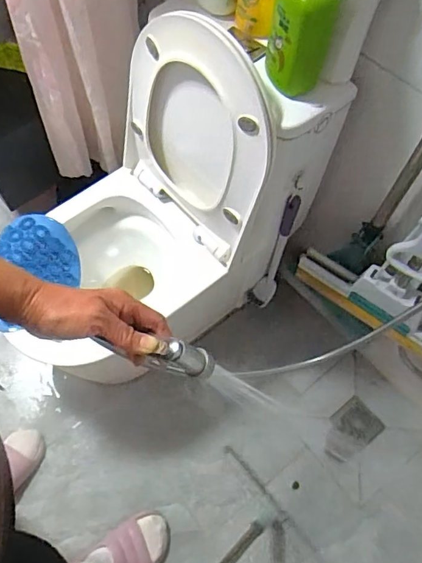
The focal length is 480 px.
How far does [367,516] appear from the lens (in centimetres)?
122.8

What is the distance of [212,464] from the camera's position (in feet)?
4.18

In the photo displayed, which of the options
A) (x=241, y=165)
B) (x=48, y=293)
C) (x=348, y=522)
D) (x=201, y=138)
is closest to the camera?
(x=48, y=293)

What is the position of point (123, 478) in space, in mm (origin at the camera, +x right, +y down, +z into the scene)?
(-228, 493, 1258)

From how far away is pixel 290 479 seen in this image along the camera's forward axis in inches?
51.17

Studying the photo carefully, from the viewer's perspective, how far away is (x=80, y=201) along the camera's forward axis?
1092mm

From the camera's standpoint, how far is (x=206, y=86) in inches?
31.14

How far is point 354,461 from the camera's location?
4.248 feet

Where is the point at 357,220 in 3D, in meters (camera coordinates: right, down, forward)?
(0.321, -0.141, 1.097)

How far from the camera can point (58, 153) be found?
3.903 feet

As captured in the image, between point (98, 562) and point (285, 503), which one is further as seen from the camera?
point (285, 503)

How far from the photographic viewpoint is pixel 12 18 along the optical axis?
82.2 centimetres

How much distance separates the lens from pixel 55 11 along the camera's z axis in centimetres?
79.1

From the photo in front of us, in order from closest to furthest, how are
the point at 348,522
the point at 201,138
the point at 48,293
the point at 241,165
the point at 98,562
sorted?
the point at 48,293 → the point at 241,165 → the point at 201,138 → the point at 98,562 → the point at 348,522

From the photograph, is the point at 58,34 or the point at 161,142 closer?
the point at 58,34

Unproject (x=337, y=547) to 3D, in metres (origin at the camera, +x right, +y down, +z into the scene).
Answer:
(0.297, 0.634, 1.264)

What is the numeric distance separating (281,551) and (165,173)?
914 millimetres

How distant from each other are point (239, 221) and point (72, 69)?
1.490ft

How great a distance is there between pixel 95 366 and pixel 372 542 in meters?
0.80

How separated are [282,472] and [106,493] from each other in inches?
17.68

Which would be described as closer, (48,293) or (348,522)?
(48,293)

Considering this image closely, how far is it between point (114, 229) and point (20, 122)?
34.8 centimetres

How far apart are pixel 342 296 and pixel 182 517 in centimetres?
67.2
